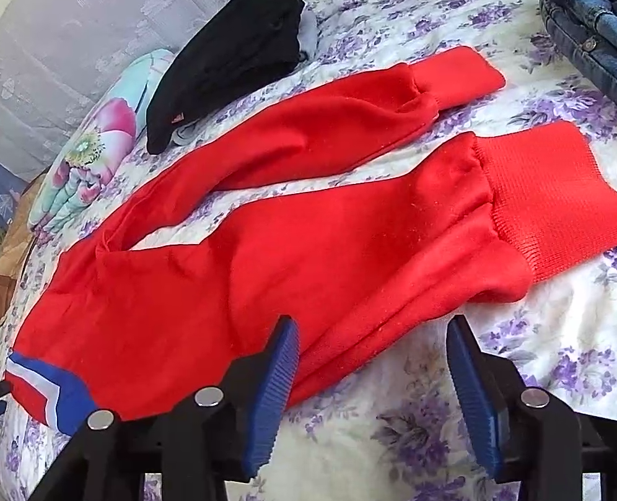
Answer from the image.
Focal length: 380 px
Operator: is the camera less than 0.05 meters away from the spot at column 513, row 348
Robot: No.
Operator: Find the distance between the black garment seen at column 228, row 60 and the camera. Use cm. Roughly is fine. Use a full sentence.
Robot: In camera coordinates, the black garment seen at column 228, row 60 has a depth of 44 centimeters.
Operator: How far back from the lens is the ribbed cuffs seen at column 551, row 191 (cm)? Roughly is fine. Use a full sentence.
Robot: The range from the camera to the ribbed cuffs seen at column 551, row 191 is 12 centimeters.
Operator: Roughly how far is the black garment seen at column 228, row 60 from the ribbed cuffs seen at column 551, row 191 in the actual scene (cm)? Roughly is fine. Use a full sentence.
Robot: The distance of the black garment seen at column 228, row 60 from the ribbed cuffs seen at column 551, row 191 is about 44 centimeters.
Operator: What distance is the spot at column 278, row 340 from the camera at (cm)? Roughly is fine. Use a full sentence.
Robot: The distance between the lens and the spot at column 278, row 340 is 11 centimeters.
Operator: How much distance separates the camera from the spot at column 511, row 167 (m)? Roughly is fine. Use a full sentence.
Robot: From the viewpoint of this photo, the spot at column 511, row 167 is 0.14 meters away.
